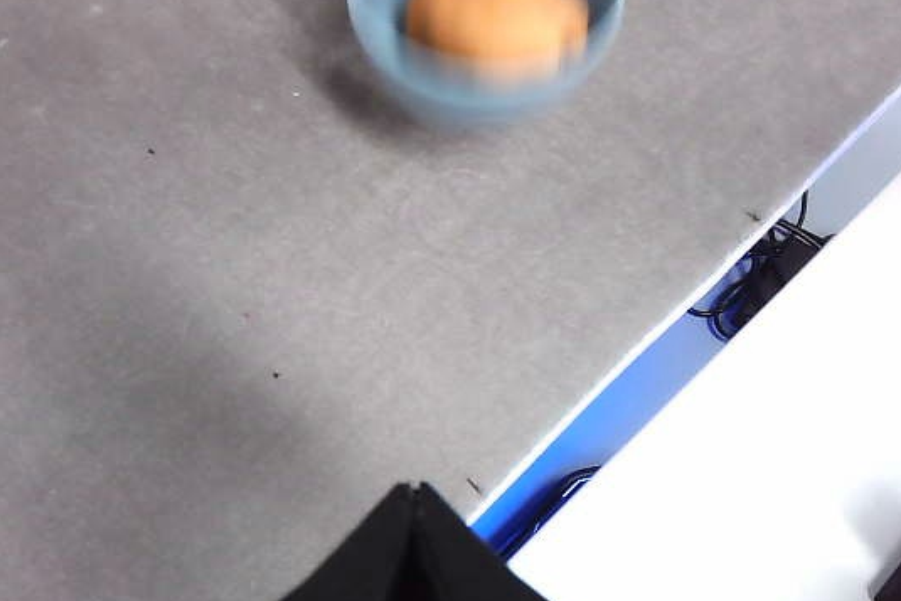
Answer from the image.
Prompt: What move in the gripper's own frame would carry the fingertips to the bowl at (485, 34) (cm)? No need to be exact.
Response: 3 to the right / 9 up / 30 forward

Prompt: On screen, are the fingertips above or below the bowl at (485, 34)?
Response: below

